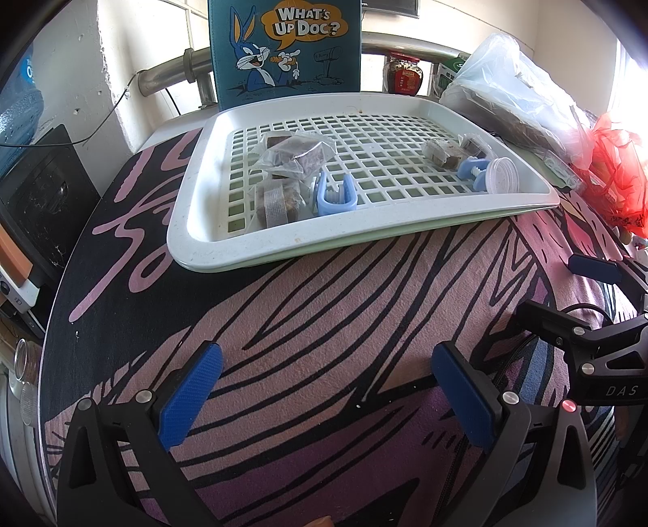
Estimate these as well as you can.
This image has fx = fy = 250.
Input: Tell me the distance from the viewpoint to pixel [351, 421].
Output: 9.4 centimetres.
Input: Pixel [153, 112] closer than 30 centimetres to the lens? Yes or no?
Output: No.
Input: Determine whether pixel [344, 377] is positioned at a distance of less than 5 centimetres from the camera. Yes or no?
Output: No.
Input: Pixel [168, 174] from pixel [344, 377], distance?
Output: 26.5 centimetres.
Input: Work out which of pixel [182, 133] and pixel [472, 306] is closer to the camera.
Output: Pixel [472, 306].
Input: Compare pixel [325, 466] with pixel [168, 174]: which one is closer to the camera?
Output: Pixel [325, 466].
